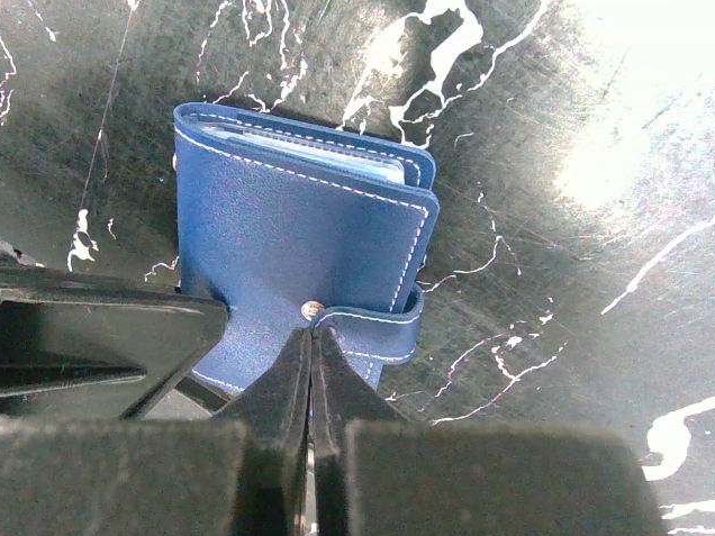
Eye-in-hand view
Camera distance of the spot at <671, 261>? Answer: about 135 millimetres
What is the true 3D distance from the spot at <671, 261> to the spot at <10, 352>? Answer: about 169 millimetres
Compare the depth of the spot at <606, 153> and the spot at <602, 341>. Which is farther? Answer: the spot at <602, 341>
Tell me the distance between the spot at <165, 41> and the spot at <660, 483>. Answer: about 223 millimetres
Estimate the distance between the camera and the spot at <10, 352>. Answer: about 108 millimetres
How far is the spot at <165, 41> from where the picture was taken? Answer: about 131 millimetres
